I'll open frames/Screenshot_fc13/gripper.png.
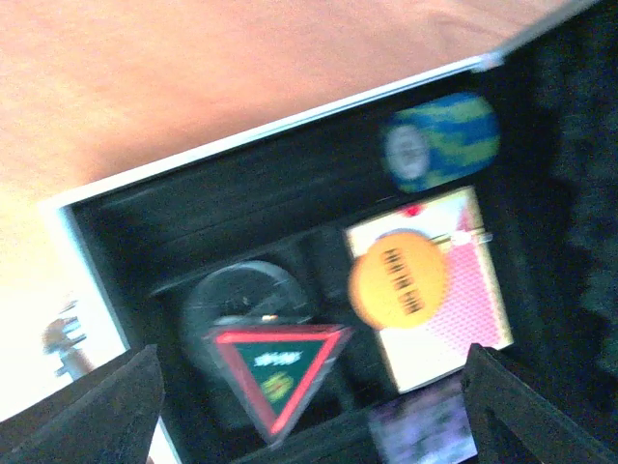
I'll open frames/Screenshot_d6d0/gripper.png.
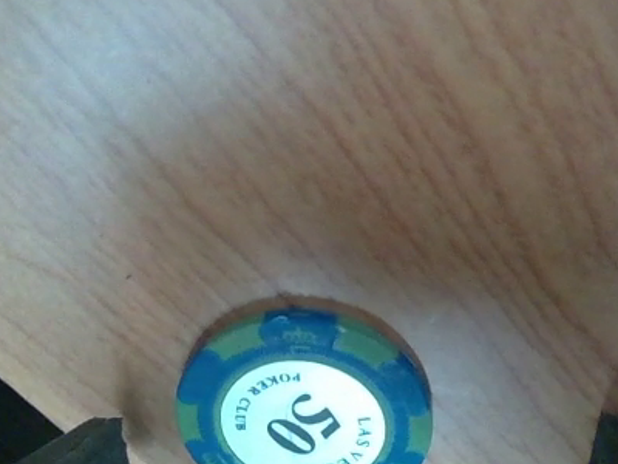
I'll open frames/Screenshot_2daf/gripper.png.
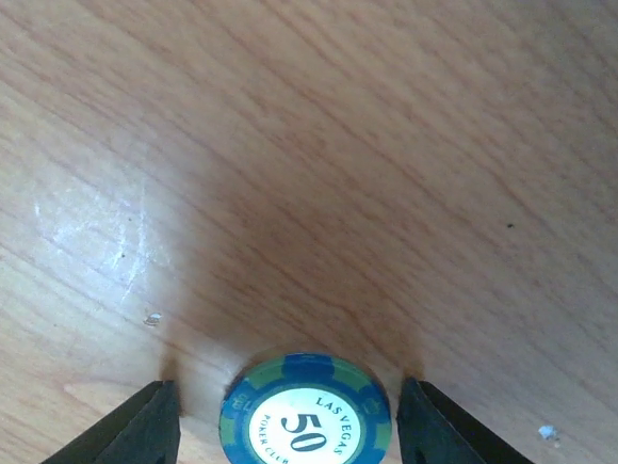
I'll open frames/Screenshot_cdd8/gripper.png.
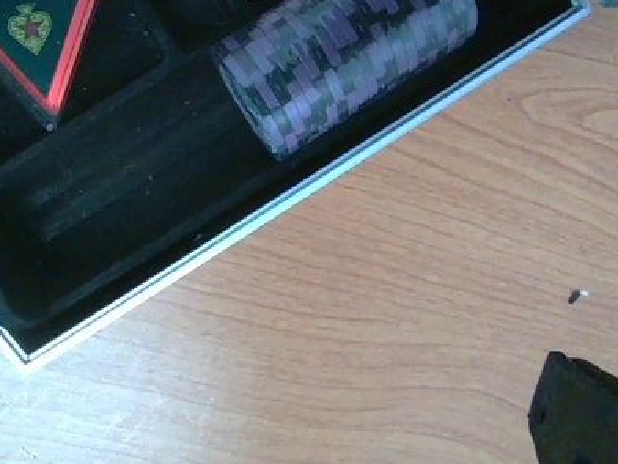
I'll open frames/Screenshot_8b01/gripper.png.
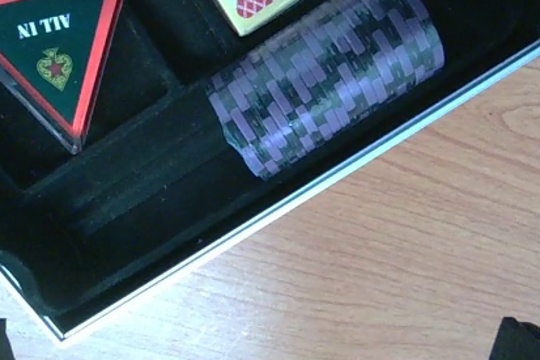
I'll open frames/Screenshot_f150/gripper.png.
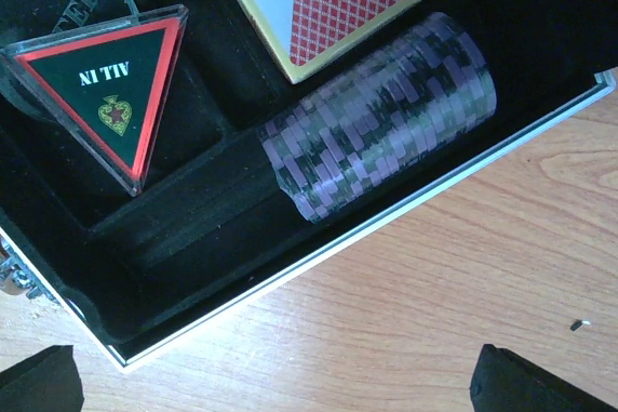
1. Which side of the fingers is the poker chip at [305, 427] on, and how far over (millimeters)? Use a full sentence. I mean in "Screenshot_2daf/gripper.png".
In the left-right direction, the poker chip at [305, 427] is displaced from the claw by 4 millimeters right.
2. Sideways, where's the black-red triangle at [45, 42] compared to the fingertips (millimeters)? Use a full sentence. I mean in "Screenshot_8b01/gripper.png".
Laterally, the black-red triangle at [45, 42] lies away from the gripper tips by 74 millimeters left.
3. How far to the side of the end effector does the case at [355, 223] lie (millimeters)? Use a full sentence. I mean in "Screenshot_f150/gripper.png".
Taken left-right from the claw, the case at [355, 223] is located 28 millimeters right.
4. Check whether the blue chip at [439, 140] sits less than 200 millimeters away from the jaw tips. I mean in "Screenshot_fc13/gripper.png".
Yes
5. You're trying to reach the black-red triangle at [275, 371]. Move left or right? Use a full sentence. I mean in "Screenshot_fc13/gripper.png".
To grasp the black-red triangle at [275, 371], the jaws have to slide left.
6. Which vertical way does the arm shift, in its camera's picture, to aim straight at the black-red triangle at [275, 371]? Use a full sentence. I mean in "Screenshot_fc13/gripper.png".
To point straight at the black-red triangle at [275, 371], the robot's hand shifts in its camera picture down.
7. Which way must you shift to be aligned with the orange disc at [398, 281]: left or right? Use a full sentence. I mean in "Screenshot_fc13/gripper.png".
Relative to the end effector, the orange disc at [398, 281] falls on the right.
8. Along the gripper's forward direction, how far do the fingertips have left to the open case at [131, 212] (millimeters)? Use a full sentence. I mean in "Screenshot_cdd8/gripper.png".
In the gripper's forward direction, the gap from the tips to the open case at [131, 212] measures 105 millimeters.
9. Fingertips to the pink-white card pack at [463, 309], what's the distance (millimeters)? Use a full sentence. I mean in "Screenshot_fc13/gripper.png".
The pink-white card pack at [463, 309] sits 131 millimeters from the gripper's fingertips.
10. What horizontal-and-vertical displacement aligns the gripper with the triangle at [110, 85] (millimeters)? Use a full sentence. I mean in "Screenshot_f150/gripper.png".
In its own frame, the gripper should go toward the triangle at [110, 85] by 62 millimeters left and 49 millimeters up.
